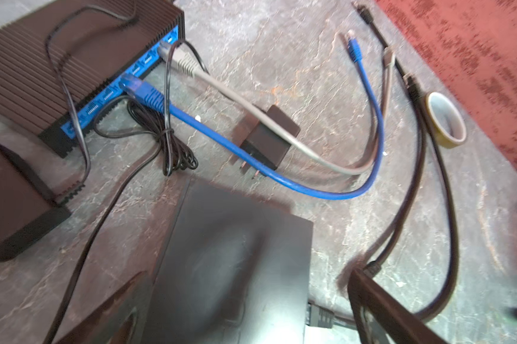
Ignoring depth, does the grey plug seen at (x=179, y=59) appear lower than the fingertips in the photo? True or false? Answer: false
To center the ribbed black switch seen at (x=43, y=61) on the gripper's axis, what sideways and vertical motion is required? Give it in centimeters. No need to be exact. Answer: left: 13 cm, up: 9 cm
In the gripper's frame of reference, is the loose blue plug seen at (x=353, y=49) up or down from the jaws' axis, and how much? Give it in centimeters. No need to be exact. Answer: up: 10 cm
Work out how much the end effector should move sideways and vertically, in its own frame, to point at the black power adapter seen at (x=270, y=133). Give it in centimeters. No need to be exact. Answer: right: 2 cm, up: 3 cm
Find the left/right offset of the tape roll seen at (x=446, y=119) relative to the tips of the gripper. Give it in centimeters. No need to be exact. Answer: right: 33 cm
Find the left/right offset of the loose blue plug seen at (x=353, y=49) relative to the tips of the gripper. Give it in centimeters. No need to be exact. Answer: right: 16 cm
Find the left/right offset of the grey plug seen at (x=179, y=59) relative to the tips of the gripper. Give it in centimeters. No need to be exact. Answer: left: 6 cm
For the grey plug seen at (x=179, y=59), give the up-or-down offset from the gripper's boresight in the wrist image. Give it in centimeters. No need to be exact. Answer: up: 9 cm
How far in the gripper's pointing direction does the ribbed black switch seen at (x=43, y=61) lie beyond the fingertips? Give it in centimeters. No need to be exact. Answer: about 8 cm
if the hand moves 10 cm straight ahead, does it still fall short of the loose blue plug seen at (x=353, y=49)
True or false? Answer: true
